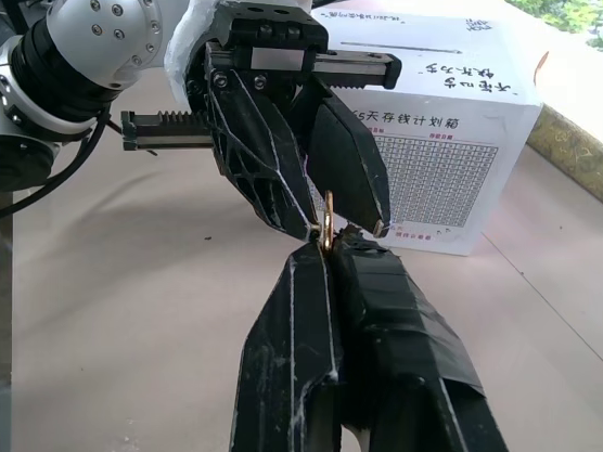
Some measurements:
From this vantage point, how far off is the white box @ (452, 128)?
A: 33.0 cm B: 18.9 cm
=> A
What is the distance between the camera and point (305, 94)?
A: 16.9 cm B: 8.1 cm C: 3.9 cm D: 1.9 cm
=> A
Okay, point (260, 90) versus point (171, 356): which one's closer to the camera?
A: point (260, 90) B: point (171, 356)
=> A
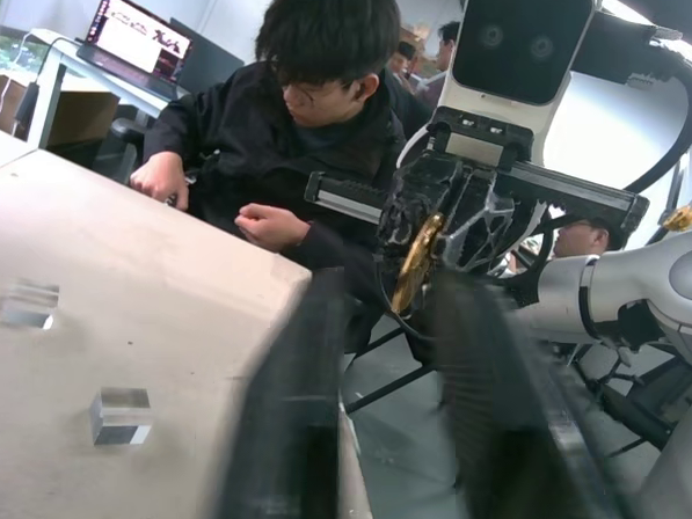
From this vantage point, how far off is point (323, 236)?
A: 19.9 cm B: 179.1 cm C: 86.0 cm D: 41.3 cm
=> C
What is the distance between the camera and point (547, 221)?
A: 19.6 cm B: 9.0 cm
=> A
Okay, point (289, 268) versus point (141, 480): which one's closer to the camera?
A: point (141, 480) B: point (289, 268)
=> A
